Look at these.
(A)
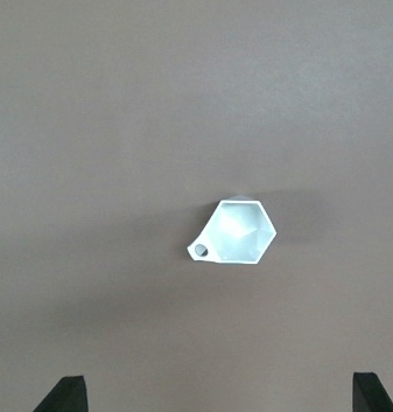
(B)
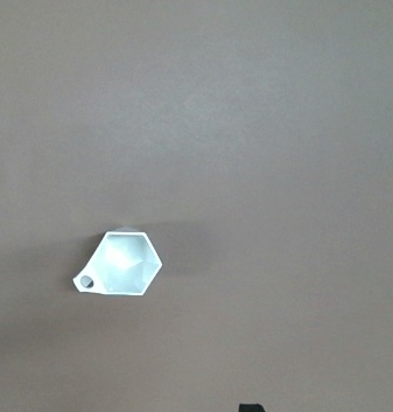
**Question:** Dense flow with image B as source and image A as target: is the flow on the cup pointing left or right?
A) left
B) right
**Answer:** B)

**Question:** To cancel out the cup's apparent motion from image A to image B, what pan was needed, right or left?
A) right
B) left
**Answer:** B)

